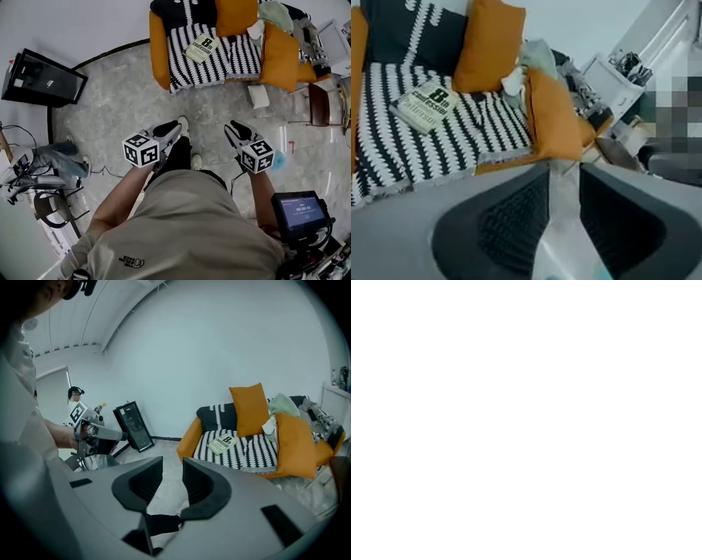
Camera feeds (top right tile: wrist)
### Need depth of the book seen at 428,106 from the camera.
75.9 centimeters

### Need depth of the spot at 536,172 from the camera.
10.8 centimeters

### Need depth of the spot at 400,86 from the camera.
78.6 centimeters

